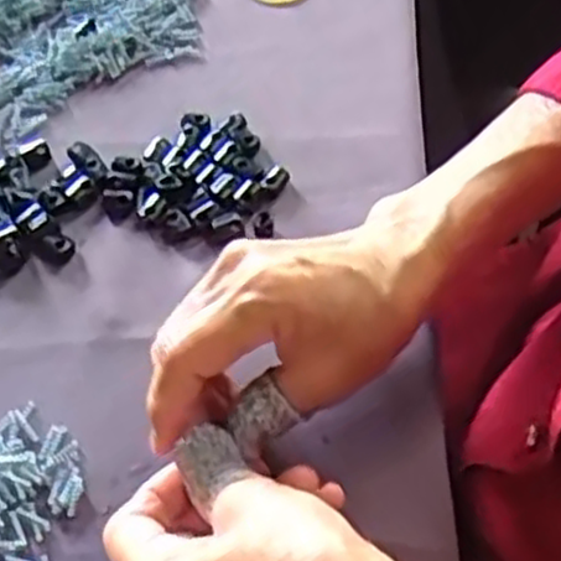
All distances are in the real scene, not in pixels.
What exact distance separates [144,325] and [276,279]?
11.0 centimetres

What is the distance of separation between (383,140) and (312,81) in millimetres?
57

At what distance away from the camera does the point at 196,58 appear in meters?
0.510

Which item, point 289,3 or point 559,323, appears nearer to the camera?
point 559,323

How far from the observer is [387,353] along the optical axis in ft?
1.156

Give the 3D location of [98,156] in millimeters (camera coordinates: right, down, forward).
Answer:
(-94, -64, 467)

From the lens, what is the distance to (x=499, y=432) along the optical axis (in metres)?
0.374

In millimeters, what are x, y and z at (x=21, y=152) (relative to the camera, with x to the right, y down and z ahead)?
(-135, -67, 475)

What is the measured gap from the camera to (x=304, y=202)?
1.472 ft

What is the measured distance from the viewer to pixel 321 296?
0.329m

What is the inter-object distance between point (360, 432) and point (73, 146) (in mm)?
215

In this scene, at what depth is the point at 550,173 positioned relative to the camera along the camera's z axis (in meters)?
0.372

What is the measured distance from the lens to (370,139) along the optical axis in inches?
18.42

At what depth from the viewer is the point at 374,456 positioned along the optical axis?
373 mm

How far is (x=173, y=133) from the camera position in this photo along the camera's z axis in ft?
1.555

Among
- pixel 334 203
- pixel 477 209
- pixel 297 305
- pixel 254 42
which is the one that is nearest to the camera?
pixel 297 305

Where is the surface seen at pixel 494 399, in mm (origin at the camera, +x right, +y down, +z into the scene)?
(92, 51, 390)

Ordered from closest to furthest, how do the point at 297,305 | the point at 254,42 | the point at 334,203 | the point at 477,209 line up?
the point at 297,305
the point at 477,209
the point at 334,203
the point at 254,42

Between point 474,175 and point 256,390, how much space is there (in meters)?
0.126

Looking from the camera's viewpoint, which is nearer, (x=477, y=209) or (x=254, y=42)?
(x=477, y=209)

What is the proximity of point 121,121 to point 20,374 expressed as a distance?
151mm

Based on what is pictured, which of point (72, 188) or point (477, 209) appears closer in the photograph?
point (477, 209)

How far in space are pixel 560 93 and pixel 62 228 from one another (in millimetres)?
241
